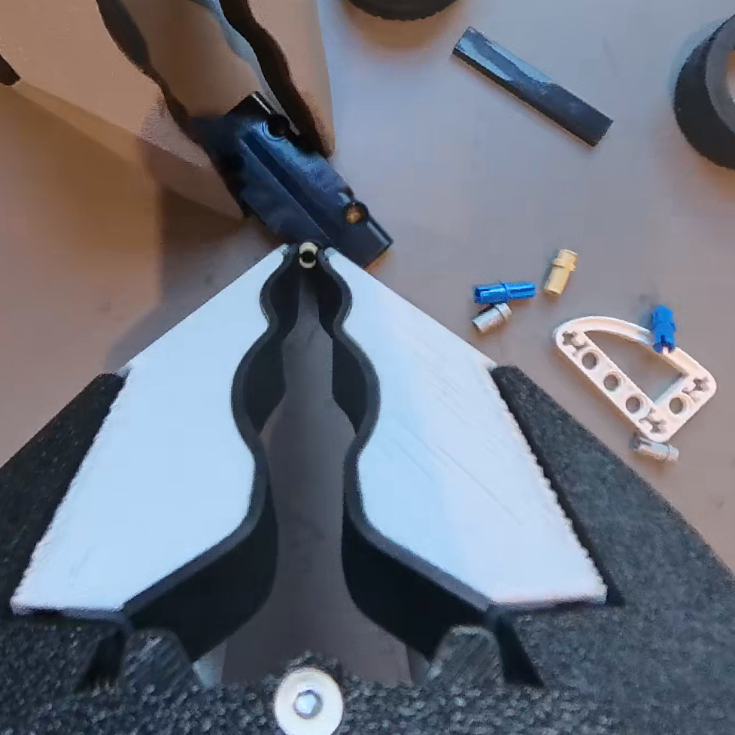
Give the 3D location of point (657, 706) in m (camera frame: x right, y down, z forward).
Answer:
(0.026, 0.030, 0.061)

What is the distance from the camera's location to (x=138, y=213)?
163 mm

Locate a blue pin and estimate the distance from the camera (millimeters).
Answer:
(660, 326), 165 millimeters

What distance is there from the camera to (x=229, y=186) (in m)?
0.147

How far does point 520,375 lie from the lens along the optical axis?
99mm

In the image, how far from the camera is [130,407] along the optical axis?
0.286 ft

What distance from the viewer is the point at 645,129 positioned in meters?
0.172

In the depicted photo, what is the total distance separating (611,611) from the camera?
0.226ft

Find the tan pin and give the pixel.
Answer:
(306, 254)

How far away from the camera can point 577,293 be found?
171 mm

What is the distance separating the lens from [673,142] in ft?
0.565

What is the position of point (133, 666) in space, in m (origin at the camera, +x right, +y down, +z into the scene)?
(-0.023, 0.028, 0.059)
